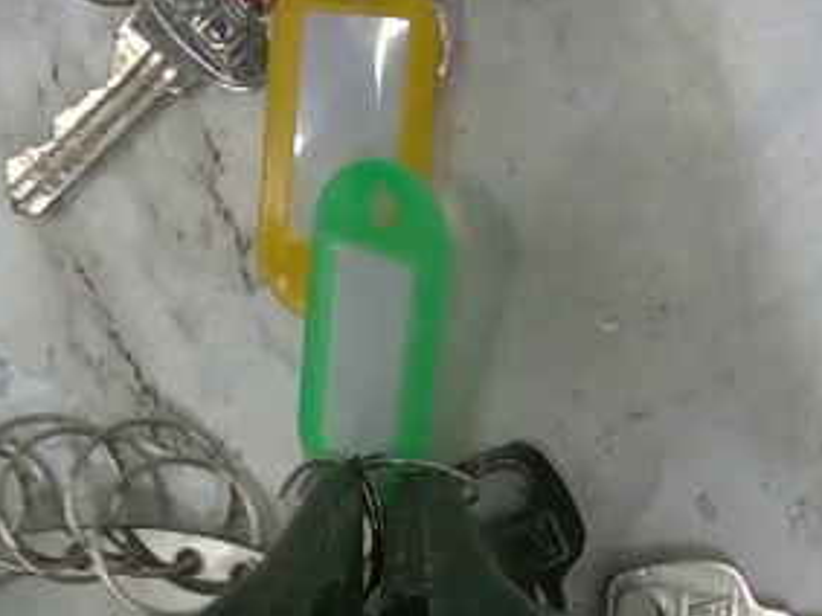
Operator: In this photo, with respect to the silver key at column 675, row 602, does the green plastic key tag at column 379, row 248 appear left or right?
A) left
B) right
Robot: A)
Operator: Horizontally in the image, is the silver key on the left or the right of the yellow tag at column 352, row 79?
A) right
B) left
Robot: A)
Operator: Is the green plastic key tag at column 379, row 248 thinner than 0.28 inches in width?
A) No
B) Yes
Robot: A)
